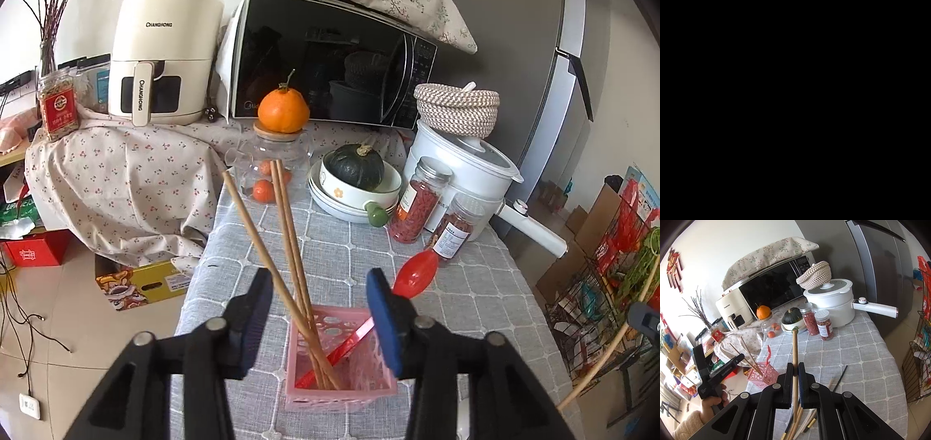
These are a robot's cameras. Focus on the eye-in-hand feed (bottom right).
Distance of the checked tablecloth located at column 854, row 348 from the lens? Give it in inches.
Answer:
13.5 inches
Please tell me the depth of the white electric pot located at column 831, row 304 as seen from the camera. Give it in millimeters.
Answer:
377 millimeters
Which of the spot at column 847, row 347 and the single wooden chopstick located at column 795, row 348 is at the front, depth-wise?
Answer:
the single wooden chopstick located at column 795, row 348
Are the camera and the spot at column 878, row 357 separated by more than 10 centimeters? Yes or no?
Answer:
yes
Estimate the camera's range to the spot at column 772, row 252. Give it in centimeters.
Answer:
41.5 centimeters
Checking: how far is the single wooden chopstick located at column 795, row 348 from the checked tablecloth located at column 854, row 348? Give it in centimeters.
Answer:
30.3 centimeters
